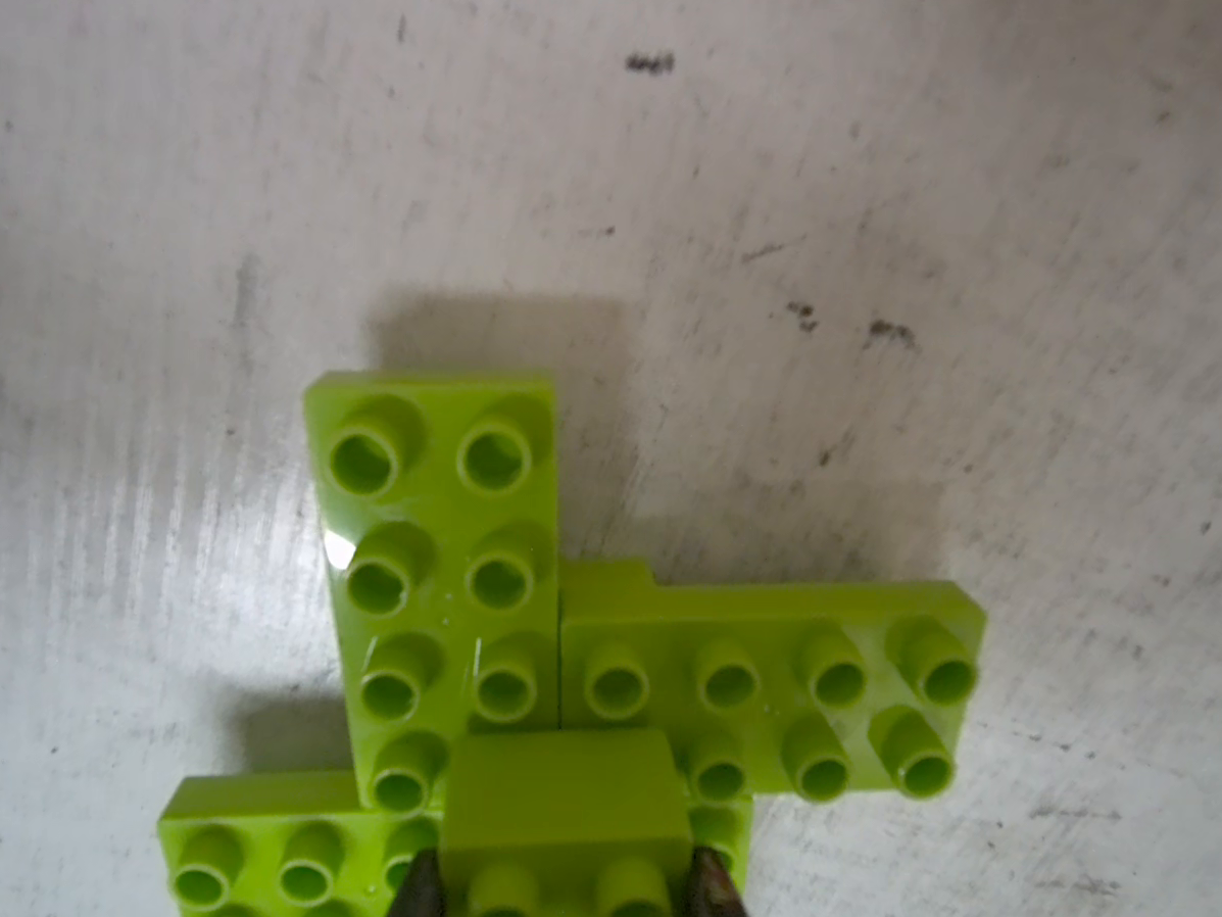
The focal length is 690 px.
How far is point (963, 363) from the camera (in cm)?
11.4
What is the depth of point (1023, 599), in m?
0.131
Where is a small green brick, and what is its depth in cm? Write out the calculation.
Position in the image: (804, 690)
Opposite edges: (562, 673), (963, 702)
Span in pixels = √((963 − 562)² + (702 − 673)²) = 402 px
Real span ≈ 6.0 cm
Distance from the camera = focal length × real span / span in pixels = 690 × 6.0 / 402 = 10.3 cm
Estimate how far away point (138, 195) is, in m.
0.097
